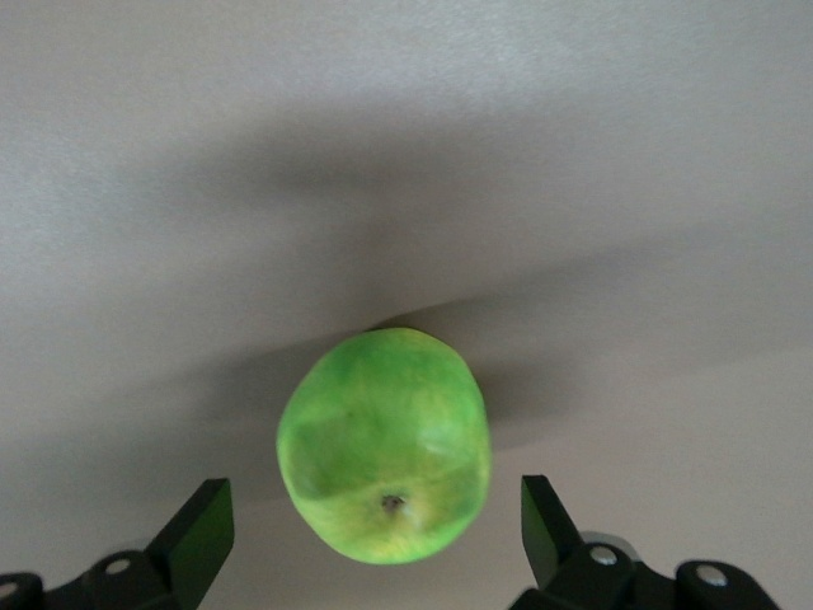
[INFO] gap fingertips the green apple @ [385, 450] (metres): 0.015
